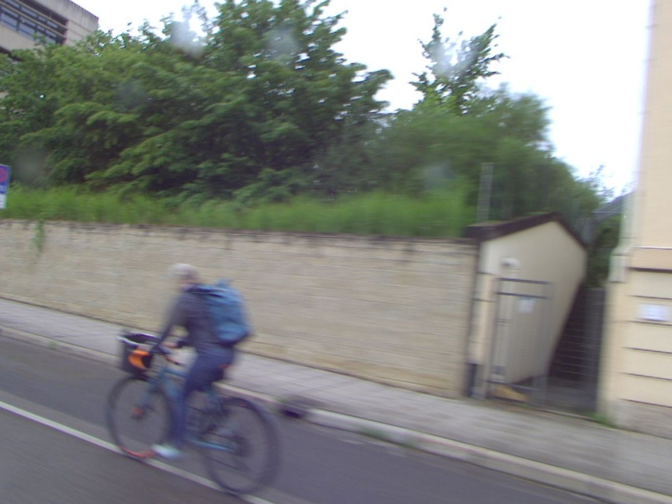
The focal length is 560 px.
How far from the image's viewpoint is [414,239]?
10176mm

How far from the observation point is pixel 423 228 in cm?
1069

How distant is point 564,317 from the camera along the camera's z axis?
55.3 ft

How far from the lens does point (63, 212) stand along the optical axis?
593 inches

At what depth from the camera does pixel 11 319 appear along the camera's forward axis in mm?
11512

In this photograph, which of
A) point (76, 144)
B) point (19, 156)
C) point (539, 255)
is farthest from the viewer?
point (19, 156)

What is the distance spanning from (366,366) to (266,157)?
8.97m

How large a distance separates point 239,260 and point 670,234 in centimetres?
767

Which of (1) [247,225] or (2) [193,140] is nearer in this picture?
(1) [247,225]

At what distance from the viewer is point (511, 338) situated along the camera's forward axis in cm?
1207

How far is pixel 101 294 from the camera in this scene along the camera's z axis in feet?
44.2

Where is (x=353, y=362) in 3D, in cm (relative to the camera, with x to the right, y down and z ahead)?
(30, 195, 1027)

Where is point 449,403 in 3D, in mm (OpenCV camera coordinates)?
(1809, 2348, 9088)

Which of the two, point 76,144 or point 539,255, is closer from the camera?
point 539,255

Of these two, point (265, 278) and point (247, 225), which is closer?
point (265, 278)

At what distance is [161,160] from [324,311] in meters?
7.35

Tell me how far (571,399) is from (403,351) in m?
3.97

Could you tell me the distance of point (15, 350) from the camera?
8.75 metres

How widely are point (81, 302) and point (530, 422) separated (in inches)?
424

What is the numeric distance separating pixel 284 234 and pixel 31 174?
17146 mm

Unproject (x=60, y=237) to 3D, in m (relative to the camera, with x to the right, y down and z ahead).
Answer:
(-7.25, -0.38, 14.45)

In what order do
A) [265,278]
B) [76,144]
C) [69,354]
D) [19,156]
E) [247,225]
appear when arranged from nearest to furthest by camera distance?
[69,354] < [265,278] < [247,225] < [76,144] < [19,156]

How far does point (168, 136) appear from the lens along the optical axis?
16515mm
